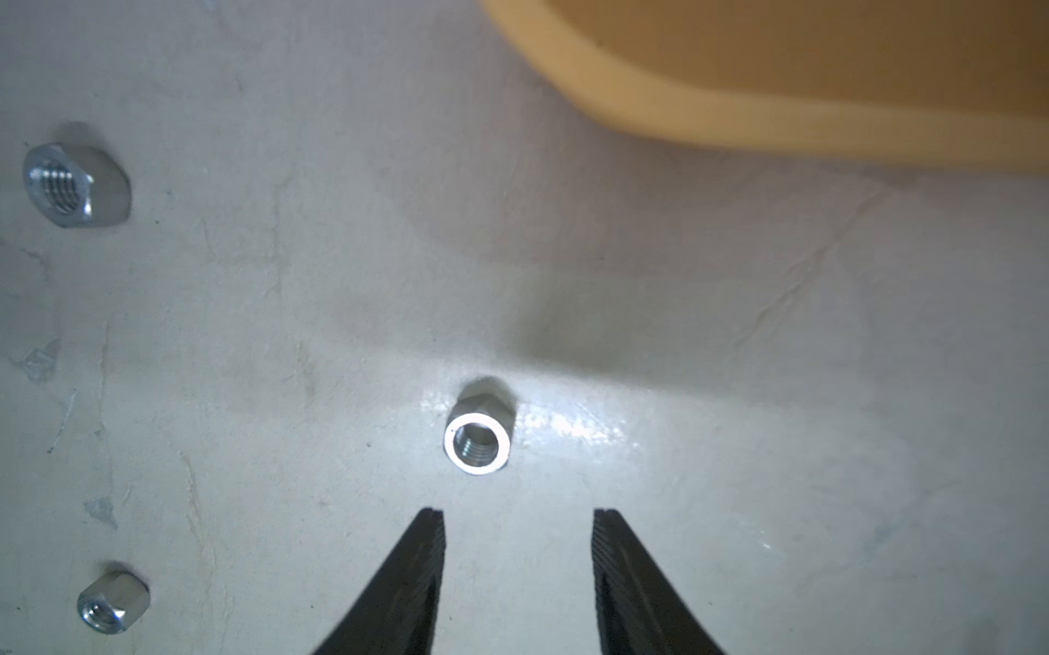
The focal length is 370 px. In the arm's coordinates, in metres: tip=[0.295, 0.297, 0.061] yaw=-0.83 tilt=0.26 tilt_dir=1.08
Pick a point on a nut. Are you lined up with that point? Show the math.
Nut: at (477, 442)
Where the gripper would land: (531, 436)
Gap right in the image ≈ -0.021 m
Gap up in the image ≈ 0.000 m
Image right, in the arm's axes = (cos(yaw), sin(yaw)) = (cos(-0.83), sin(-0.83)) = (0.675, -0.738)
Image up, in the arm's axes = (-sin(yaw), cos(yaw)) = (0.738, 0.675)
Move = gap right * image right + gap up * image up = -0.021 * (0.675, -0.738) + 0.000 * (0.738, 0.675) = (-0.014, 0.015) m
Goal = tip + move = (0.295, 0.297) + (-0.014, 0.015) = (0.281, 0.312) m
Length of the move = sqrt((-0.014)^2 + 0.015^2) = 0.021 m
Lined up (within 0.02 m)? 0.021 >= 0.02, so no
